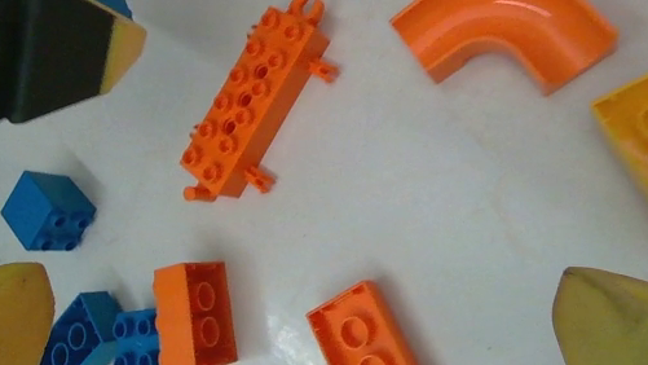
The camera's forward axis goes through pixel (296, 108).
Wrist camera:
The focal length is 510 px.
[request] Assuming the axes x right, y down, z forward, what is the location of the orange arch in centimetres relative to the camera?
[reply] (9.3, -3.8, 20.6)
